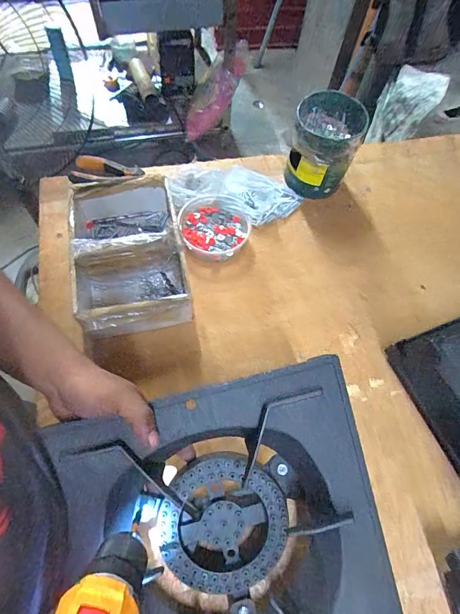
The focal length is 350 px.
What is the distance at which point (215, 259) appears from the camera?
0.560 m

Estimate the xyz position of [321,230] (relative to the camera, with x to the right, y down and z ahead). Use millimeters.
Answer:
(155, -129, 602)

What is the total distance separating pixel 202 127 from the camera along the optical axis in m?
1.463

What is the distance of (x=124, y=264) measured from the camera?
1.628 ft

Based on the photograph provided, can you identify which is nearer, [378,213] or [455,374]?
[455,374]

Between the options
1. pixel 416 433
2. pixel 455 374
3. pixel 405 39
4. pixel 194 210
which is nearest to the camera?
pixel 455 374

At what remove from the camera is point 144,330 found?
19.92 inches

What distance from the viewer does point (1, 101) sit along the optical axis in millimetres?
1369

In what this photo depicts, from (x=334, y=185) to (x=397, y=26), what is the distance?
2.790 feet

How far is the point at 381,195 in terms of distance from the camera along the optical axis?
0.653 metres

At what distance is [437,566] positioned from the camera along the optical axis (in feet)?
1.332

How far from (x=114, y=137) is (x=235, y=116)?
859 mm

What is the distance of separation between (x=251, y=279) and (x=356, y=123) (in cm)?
30.6

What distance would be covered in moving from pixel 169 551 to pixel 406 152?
2.486ft

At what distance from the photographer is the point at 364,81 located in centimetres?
140.5

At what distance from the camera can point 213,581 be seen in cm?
36.0

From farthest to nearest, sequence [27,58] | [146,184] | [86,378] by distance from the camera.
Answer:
[27,58] > [146,184] > [86,378]

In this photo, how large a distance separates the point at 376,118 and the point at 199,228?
851mm

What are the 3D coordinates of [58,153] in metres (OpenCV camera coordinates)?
(-0.710, -0.634, 1.470)

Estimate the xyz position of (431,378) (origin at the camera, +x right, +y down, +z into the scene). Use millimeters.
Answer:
(248, 88, 437)

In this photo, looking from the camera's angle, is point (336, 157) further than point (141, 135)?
No

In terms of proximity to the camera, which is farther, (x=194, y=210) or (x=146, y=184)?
(x=194, y=210)

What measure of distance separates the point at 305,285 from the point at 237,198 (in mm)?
184
